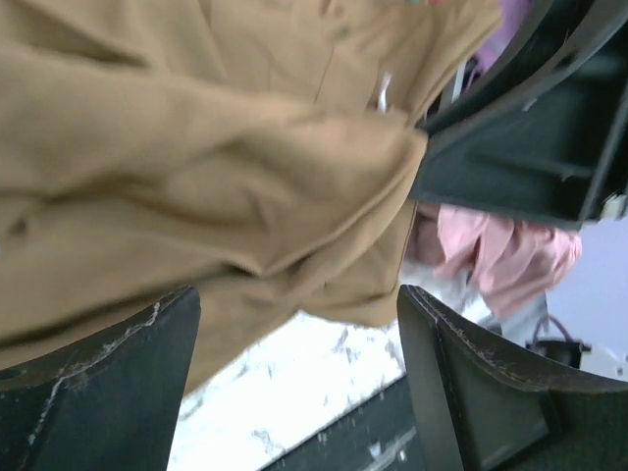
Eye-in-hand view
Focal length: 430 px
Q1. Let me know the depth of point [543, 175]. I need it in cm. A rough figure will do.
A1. 18 centimeters

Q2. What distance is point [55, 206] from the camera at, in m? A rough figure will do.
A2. 0.21 meters

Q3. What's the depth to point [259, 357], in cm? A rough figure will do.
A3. 33 centimeters

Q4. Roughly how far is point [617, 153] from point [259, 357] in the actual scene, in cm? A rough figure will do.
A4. 27 centimeters

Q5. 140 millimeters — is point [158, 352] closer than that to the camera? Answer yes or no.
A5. yes

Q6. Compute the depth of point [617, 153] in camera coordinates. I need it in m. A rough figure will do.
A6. 0.17 meters

